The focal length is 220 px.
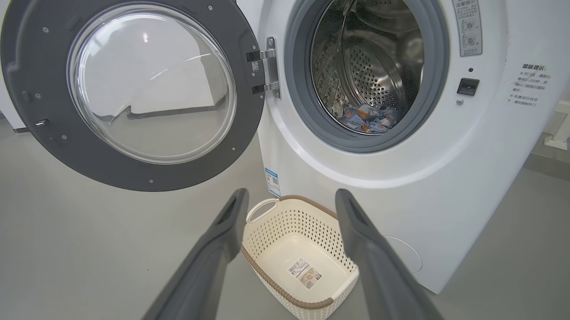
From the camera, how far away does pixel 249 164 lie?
39.57 inches

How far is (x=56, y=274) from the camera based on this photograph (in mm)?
583

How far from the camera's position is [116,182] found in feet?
1.399

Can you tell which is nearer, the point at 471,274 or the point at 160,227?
the point at 471,274

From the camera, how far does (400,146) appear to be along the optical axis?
0.387m

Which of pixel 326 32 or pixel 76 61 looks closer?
pixel 76 61

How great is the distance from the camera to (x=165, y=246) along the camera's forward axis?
0.651 m

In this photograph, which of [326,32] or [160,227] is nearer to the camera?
[326,32]

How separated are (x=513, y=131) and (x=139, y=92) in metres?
0.550

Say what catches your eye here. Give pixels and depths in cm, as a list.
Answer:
- basket (285, 226): 62.8 cm

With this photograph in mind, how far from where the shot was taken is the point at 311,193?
612 millimetres

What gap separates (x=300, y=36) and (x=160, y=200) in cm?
75.7

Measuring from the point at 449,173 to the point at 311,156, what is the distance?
298 millimetres

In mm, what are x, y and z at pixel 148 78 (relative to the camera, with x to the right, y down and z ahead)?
(-235, -140, 375)

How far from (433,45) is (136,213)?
0.952 meters

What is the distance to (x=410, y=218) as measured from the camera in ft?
1.353

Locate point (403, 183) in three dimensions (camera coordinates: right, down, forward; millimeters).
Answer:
(217, 46, 395)

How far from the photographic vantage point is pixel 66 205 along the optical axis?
0.846 m
